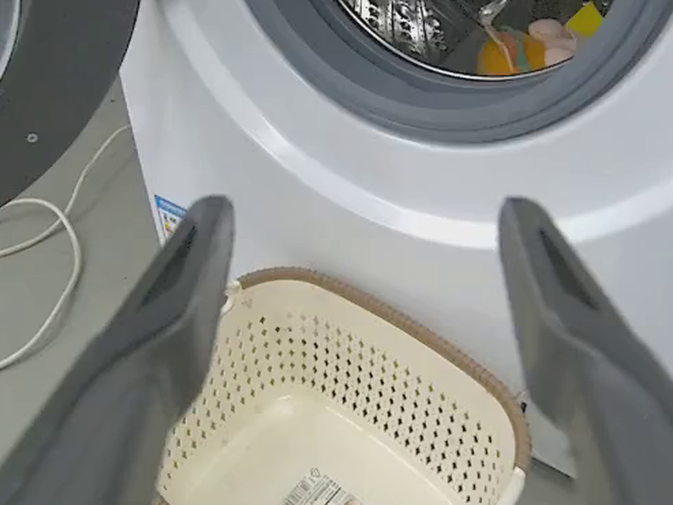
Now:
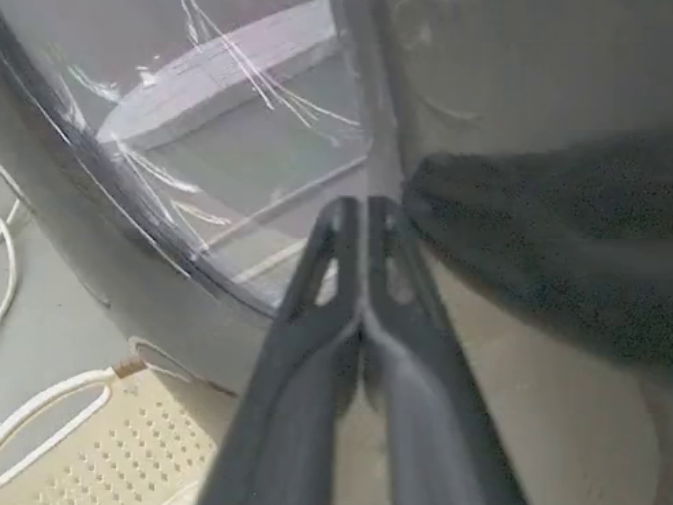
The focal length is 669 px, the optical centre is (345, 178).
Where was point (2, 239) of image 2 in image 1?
[61, 227]
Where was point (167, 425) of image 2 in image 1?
[266, 339]
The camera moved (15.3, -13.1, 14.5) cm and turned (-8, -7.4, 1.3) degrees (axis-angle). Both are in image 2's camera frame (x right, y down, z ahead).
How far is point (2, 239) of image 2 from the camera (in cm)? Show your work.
Same point in image 1: (61, 227)
Lens distortion: small
With the camera's turn undone = (61, 227) rotated by (8, 7.4, -1.3) degrees = (159, 138)
Disparity in x = 159 - 2 = 157 px
Pixels from centre = 159 - 345 = -186 px
Depth = (focal length * move right - pixels from centre * move ahead) / disparity = (669 * 15.3 - (-186) * 14.5) / 157 = (10235.7 - (-2697)) / 157 = 12932.7 / 157 = 82.4 cm
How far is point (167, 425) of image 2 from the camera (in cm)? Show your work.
Same point in image 1: (266, 339)
Lens distortion: small
With the camera's turn undone = (266, 339) rotated by (8, 7.4, -1.3) degrees = (356, 243)
Disparity in x = 356 - 167 = 189 px
Pixels from centre = 356 - 345 = 11 px
Depth = (focal length * move right - pixels from centre * move ahead) / disparity = (669 * 15.3 - 11 * 14.5) / 189 = (10235.7 - 159.5) / 189 = 10076.2 / 189 = 53.3 cm
